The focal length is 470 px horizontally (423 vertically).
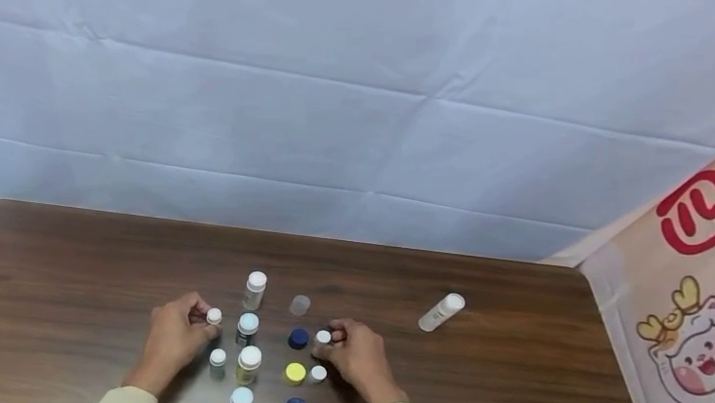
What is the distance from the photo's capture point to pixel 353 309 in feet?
2.29

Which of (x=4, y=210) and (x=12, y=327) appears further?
(x=4, y=210)

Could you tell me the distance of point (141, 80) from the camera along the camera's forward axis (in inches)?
18.88

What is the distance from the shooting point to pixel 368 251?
2.557 ft

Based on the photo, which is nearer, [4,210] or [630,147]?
[630,147]

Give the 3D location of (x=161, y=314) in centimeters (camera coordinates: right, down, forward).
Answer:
(-23.2, 14.9, 51.5)

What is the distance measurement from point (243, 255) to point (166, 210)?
0.15m

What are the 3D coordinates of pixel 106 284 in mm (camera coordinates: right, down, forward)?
(-372, 135, 633)

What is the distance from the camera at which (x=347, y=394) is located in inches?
24.25

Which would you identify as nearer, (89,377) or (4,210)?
(89,377)

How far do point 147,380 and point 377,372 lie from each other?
10.22 inches

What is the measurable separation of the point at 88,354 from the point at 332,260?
0.39 metres

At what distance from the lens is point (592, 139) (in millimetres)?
573

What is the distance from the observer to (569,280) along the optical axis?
2.802ft

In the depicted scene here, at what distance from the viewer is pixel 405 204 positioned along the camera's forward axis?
2.302 ft

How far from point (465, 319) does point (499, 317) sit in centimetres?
5.6

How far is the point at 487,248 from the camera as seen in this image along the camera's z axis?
812mm

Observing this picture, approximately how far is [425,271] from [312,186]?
0.26 meters

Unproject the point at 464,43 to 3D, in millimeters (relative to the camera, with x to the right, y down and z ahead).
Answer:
(93, -159, 470)

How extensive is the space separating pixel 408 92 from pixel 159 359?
419 millimetres

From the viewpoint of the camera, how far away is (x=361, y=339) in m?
0.57
